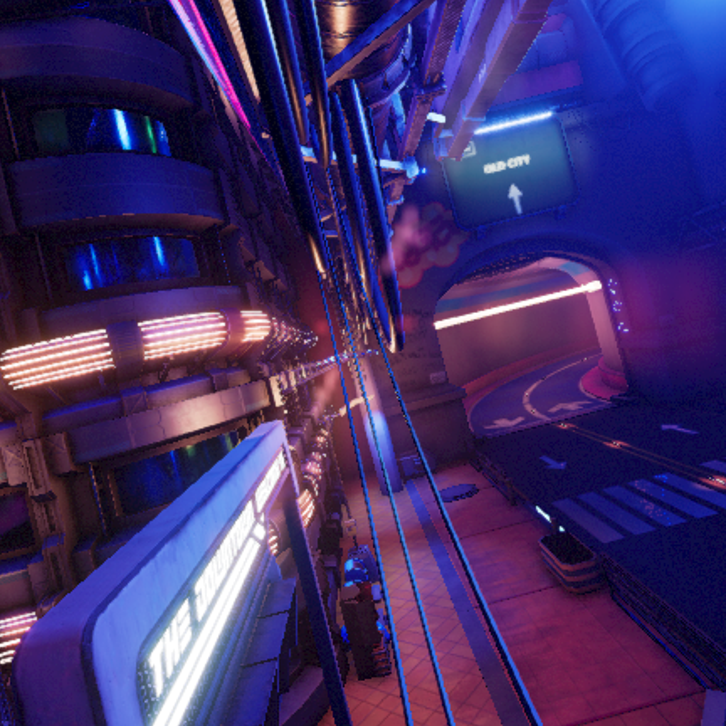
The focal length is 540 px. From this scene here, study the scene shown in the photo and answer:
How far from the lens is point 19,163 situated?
10.3 metres

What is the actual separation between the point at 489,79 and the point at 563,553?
13697 millimetres

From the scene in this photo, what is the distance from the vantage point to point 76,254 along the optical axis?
1119 cm

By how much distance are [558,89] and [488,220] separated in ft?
36.3

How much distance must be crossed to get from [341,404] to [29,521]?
23.8 m

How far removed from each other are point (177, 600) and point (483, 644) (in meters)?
13.1

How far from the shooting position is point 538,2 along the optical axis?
4642 millimetres

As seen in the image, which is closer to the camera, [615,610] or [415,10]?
[415,10]

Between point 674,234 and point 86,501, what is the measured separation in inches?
1353

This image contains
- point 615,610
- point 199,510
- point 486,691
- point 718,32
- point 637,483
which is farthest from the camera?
point 718,32

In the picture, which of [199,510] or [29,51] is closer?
[199,510]

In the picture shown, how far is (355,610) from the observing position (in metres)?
13.5

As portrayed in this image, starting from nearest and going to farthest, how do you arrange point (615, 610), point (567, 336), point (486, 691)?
point (486, 691), point (615, 610), point (567, 336)

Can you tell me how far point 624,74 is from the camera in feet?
99.2

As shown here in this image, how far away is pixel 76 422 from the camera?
10.6 meters

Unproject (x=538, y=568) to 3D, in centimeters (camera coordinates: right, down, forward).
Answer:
(535, 621, 1695)

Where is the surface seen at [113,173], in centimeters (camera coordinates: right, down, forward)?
(-518, -394, 1085)

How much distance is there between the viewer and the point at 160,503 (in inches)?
453

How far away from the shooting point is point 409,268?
32.1 metres

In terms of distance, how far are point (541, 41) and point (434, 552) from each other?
31869 mm

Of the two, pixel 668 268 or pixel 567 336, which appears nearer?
pixel 668 268

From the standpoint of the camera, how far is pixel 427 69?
19.0ft

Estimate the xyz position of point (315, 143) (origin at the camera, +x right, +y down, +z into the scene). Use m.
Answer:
(-0.64, -2.95, 7.00)
